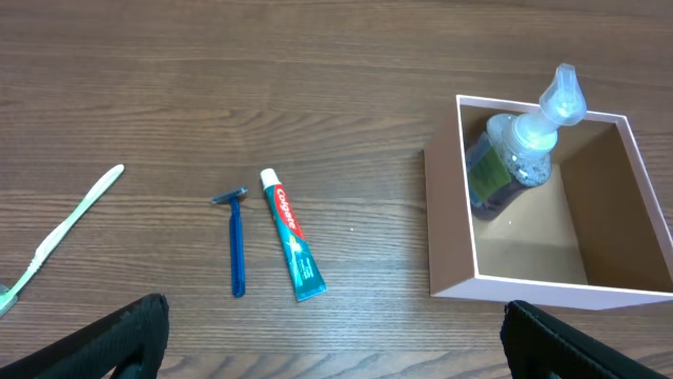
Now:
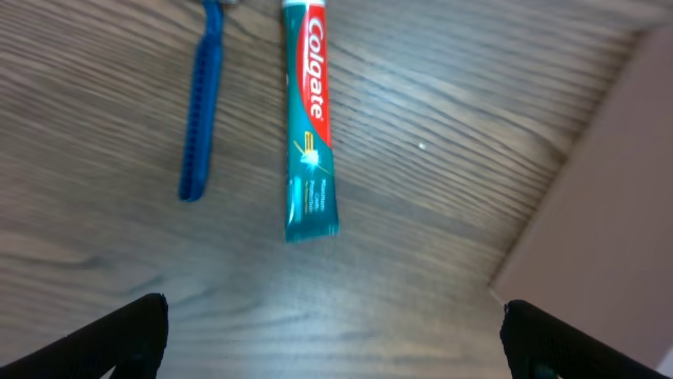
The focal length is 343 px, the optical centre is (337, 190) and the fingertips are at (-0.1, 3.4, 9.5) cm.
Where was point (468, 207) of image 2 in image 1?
[393, 251]
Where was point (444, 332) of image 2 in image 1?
[424, 336]
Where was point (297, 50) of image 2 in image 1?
[275, 203]
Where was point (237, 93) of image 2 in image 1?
[252, 235]
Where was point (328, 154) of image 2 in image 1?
[305, 244]
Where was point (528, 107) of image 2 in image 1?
[394, 195]
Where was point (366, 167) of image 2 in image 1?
[328, 249]
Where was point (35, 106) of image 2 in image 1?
[152, 275]
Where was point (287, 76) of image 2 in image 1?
[274, 216]
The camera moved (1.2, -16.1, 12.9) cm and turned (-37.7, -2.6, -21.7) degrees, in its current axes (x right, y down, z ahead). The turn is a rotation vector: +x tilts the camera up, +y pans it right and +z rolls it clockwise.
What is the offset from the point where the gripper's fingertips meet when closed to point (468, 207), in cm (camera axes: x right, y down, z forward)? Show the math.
Same point in image 1: (393, 251)
Lens distortion: small
Corrected for the turn = (393, 251) rotated by (37.7, 2.6, 21.7) degrees = (432, 39)
Shift in y = 39 − 207 = -168 px
Pixels from centre = 39 − 190 = -151 px
Depth = (focal length × move down − pixels from centre × move ahead) ÷ shift = (343 × (-16.1) − (-151) × 12.9) ÷ (-168) = (-5522.3 − (-1947.9)) ÷ (-168) = -3574.4 ÷ (-168) = 21.3 cm
Right of the camera = (x − centre x) × depth ÷ focal length = (468 − 337) × 21.3 ÷ 343 = 8.1 cm
Down from the camera = (y − centre y) × depth ÷ focal length = (207 − 190) × 21.3 ÷ 343 = 1.1 cm
Offset = (right, down, depth) − fingertips = (8.1, 1.1, 21.3) − (-0.1, 3.4, 9.5) = (8.2, -2.3, 11.8) cm
Would closing now pinch that exact spot? no
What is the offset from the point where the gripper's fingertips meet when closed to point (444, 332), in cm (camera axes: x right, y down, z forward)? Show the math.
Same point in image 1: (424, 336)
Lens distortion: small
Corrected for the turn = (424, 336) rotated by (37.7, 2.6, 21.7) degrees = (419, 129)
Shift in y = 129 − 332 = -203 px
Pixels from centre = 129 − 190 = -61 px
Depth = (focal length × move down − pixels from centre × move ahead) ÷ shift = (343 × (-16.1) − (-61) × 12.9) ÷ (-203) = (-5522.3 − (-786.9)) ÷ (-203) = -4735.4 ÷ (-203) = 23.3 cm
Right of the camera = (x − centre x) × depth ÷ focal length = (444 − 337) × 23.3 ÷ 343 = 7.3 cm
Down from the camera = (y − centre y) × depth ÷ focal length = (332 − 190) × 23.3 ÷ 343 = 9.6 cm
Offset = (right, down, depth) − fingertips = (7.3, 9.6, 23.3) − (-0.1, 3.4, 9.5) = (7.4, 6.2, 13.8) cm
Would closing now pinch that exact spot? no
